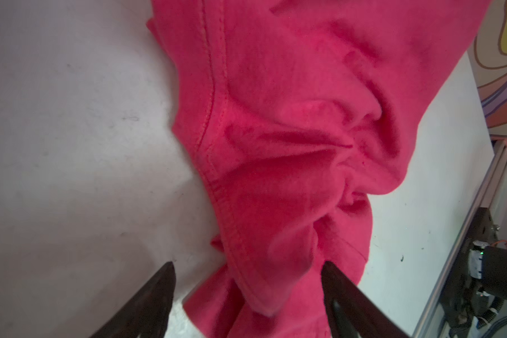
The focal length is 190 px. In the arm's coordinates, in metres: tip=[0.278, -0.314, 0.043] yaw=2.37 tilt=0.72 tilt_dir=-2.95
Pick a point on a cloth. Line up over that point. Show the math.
Cloth: at (311, 82)
Spot straight below the gripper: (246, 275)
Error right in the image: about 0.020 m
Error up in the image: about 0.085 m
Image right, in the arm's axes = (cos(yaw), sin(yaw)) = (cos(2.37), sin(2.37)) = (-0.717, 0.697)
Image up, in the arm's axes = (-sin(yaw), cos(yaw)) = (-0.697, -0.717)
Move = error right * image right + error up * image up = 0.020 * (-0.717, 0.697) + 0.085 * (-0.697, -0.717) = (-0.074, -0.047) m
New position = tip + move = (0.278, -0.314) + (-0.074, -0.047) = (0.204, -0.361) m
Length of the move = sqrt((-0.074)^2 + (-0.047)^2) = 0.088 m
Lined up already (within 0.02 m)? 0.088 >= 0.02, so no
